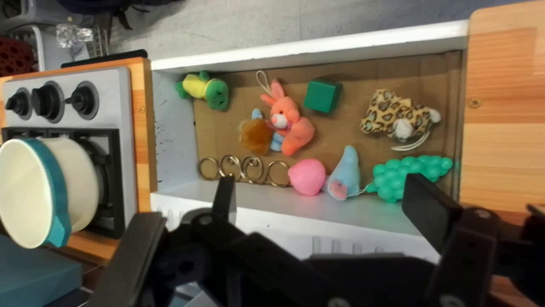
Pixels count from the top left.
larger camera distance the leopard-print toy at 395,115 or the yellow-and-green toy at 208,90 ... yellow-and-green toy
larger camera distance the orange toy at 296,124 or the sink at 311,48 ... orange toy
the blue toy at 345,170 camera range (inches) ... 13.6
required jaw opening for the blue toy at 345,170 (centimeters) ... 3.1
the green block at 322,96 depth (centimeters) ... 33.8
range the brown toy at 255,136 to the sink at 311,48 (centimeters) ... 13.8
